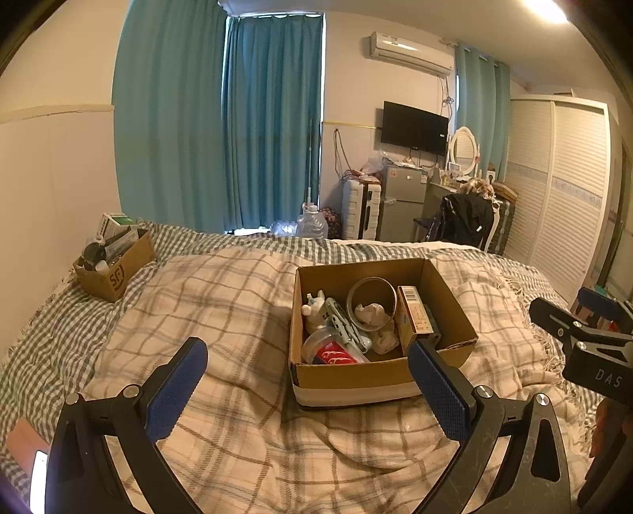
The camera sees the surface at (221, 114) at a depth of 1.8 metres.
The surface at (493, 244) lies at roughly 2.1 metres from the camera.
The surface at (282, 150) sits 2.1 metres from the camera.
